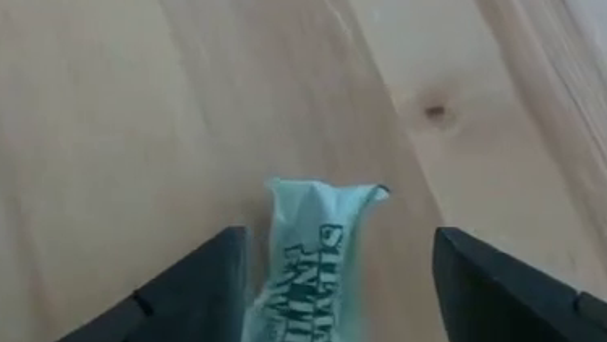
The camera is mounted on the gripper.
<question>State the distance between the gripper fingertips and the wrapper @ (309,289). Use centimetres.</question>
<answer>1.3 centimetres</answer>
